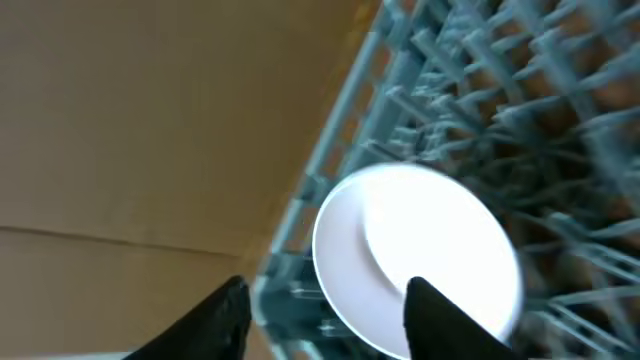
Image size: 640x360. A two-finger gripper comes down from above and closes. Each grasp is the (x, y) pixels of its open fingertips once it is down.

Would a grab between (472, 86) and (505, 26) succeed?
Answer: Yes

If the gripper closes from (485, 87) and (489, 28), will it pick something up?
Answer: Yes

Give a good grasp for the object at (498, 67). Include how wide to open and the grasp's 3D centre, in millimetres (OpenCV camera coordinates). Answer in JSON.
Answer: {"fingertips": [[470, 60], [508, 50]], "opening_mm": 31, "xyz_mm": [142, -106, 274]}

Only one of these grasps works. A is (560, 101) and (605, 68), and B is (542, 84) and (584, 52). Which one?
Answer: B

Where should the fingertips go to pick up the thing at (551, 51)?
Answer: [[538, 104], [583, 26]]

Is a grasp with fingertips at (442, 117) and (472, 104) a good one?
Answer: Yes

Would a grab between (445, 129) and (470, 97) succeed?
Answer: Yes

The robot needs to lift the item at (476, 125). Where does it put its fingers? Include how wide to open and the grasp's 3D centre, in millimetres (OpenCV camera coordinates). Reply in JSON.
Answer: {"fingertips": [[454, 134], [457, 94]], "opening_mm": 38, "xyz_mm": [115, -57, 277]}

